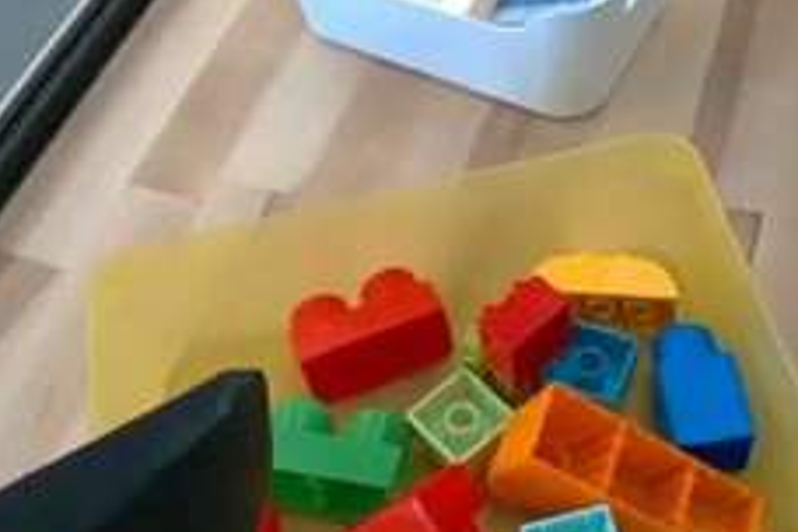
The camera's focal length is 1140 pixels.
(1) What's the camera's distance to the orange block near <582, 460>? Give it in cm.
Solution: around 41.5 cm
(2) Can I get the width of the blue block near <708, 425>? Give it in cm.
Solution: around 3.5 cm
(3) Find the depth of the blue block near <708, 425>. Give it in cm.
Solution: around 43.4 cm
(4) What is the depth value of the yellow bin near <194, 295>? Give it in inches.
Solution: around 19.0 in
